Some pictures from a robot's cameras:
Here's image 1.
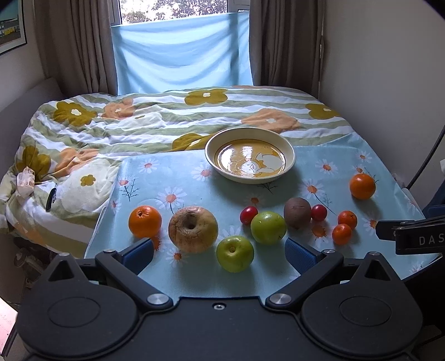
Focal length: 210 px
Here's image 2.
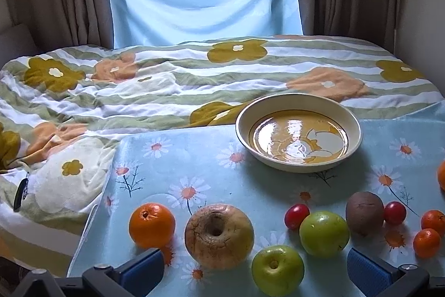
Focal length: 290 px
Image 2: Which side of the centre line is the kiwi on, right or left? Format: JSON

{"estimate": "right"}

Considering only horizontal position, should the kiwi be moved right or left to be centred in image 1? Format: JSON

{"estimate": "left"}

